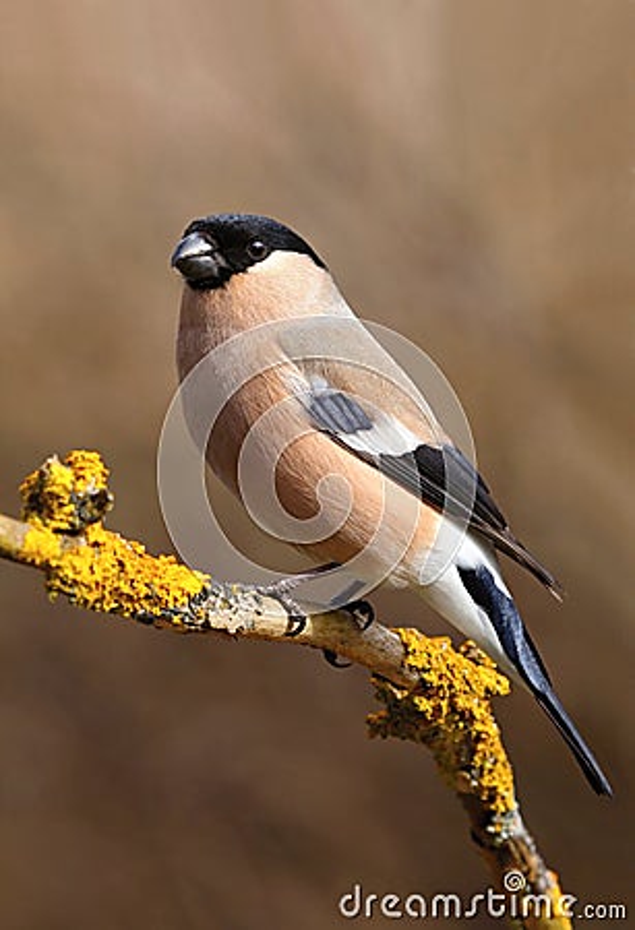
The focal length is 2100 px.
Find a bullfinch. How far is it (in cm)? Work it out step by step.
Pixel: (346, 441)
Opposite edges: (185, 230), (611, 792)
Apparent size = √((611 − 185)² + (792 − 230)²) = 705 px
True size ≈ 14.5 cm
Distance = focal length × true size ÷ apparent size = 2100 × 14.5 ÷ 705 = 43.2 cm
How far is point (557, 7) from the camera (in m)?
0.540
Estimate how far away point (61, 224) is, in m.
0.537
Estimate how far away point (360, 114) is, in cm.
54.1
